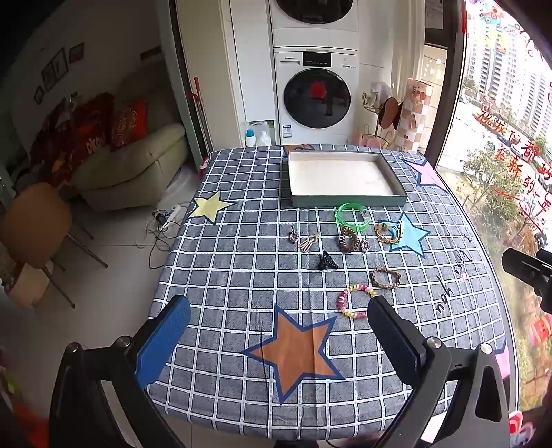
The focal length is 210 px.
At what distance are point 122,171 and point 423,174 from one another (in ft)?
4.930

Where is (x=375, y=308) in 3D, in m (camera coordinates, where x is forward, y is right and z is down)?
(0.098, 0.051, 0.038)

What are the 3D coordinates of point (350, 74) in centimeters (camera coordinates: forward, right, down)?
(113.9, 52.0, -115.6)

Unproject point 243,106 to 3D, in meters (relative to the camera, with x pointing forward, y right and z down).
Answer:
(1.420, -0.267, -1.002)

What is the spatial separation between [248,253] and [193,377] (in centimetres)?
25.9

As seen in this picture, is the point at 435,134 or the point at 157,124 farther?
the point at 157,124

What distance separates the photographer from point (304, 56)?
1069mm

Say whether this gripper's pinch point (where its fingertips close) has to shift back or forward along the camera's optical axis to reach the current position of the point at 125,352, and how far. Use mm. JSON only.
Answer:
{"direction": "back", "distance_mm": 71}

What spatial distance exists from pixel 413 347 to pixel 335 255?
34.2 centimetres

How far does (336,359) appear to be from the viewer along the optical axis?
0.923ft

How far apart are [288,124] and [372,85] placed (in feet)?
2.373

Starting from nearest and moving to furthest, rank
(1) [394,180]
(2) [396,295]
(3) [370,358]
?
(3) [370,358]
(2) [396,295]
(1) [394,180]

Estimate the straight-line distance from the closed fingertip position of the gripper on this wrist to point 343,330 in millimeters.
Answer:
239

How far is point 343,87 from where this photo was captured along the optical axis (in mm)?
1216

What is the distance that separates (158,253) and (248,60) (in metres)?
1.437

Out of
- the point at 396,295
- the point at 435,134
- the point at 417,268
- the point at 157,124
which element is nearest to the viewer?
the point at 396,295

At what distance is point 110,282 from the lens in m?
1.000

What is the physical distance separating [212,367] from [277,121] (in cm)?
167.8

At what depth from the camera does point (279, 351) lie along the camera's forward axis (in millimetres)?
297

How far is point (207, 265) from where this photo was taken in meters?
0.406

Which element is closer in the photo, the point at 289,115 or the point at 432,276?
the point at 432,276

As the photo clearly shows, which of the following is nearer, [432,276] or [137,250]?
[432,276]

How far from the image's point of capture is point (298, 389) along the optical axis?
25.7 centimetres

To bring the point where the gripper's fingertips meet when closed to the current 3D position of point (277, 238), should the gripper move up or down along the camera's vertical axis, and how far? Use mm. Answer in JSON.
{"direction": "up", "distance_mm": 29}

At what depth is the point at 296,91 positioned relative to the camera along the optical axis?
128.7 centimetres

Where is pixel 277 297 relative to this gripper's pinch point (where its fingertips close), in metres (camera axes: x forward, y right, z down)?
(0.224, 0.000, 0.072)

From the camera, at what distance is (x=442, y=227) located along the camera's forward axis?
16.49 inches
